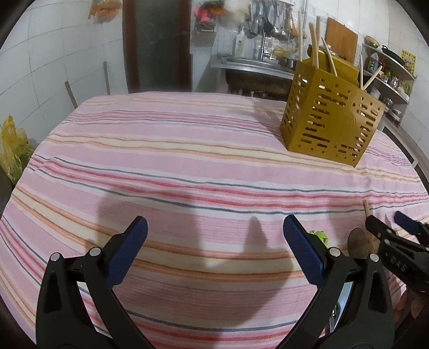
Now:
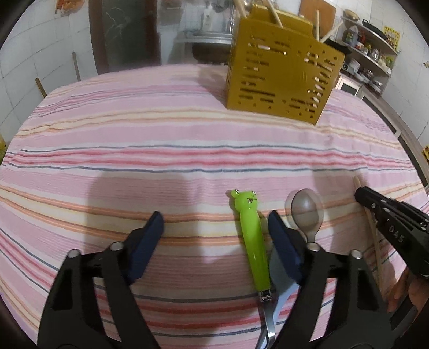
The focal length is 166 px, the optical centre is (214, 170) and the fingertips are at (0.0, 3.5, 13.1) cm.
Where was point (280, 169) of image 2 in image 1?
[337, 212]
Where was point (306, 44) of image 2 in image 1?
[360, 97]
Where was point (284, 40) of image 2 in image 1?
[344, 92]
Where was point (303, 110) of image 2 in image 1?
[348, 154]
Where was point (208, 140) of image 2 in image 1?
[281, 183]
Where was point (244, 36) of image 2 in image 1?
[314, 87]
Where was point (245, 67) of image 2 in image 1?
[310, 115]
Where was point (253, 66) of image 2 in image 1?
[316, 114]
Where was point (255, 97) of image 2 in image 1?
[314, 142]
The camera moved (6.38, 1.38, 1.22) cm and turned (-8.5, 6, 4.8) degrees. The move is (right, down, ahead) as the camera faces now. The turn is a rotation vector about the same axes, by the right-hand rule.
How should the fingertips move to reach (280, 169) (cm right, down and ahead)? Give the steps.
In image 1: (337, 212)
Lens distortion: too large to triangulate
Estimated depth ≈ 15.7 cm
Right of the camera ≈ 6.6 cm
Down from the camera ≈ -0.1 cm
Offset = (right, down, depth) - fingertips = (6.6, -0.1, 15.7) - (0.0, 3.5, 13.1) = (6.6, -3.6, 2.6) cm
If I closed now, would that point be between the fingertips? no
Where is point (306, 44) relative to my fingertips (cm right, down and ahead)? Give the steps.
In image 1: (360, 97)
Lens distortion: too large to triangulate
Estimated depth ≈ 13.3 cm
Right of the camera ≈ 11.2 cm
Down from the camera ≈ -15.2 cm
Offset = (right, down, depth) - fingertips = (11.2, -15.2, 13.3) - (0.0, 3.5, 13.1) = (11.2, -18.7, 0.2) cm
If I closed now, would that point be between the fingertips? no
